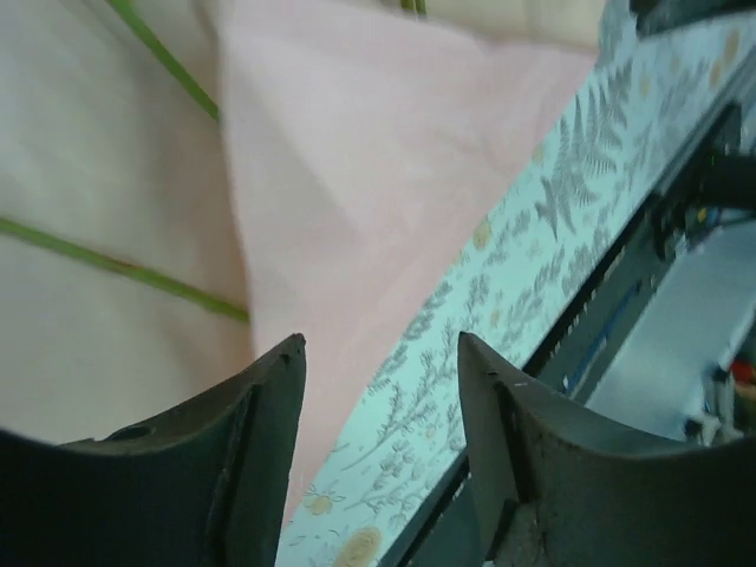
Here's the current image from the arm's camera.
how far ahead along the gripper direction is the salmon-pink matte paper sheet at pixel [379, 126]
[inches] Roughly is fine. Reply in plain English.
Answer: Moving straight along its axis, the tool tip reaches the level of the salmon-pink matte paper sheet at pixel [379, 126] after 5in.
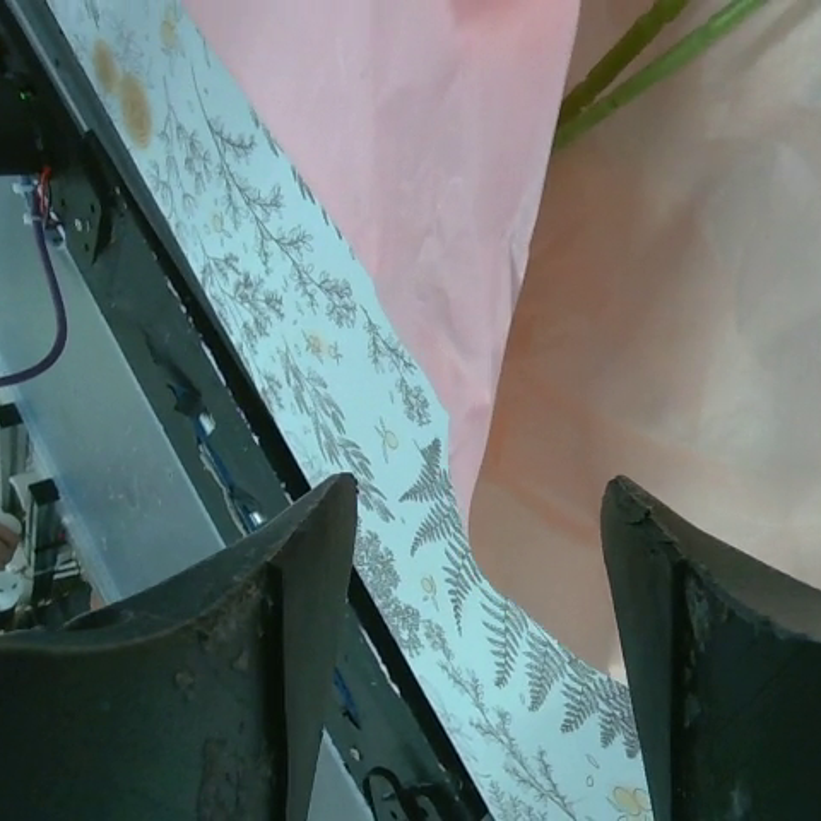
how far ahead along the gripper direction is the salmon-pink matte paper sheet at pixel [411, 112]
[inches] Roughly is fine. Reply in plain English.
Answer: Moving straight along its axis, the tool tip reaches the level of the salmon-pink matte paper sheet at pixel [411, 112] after 6in.
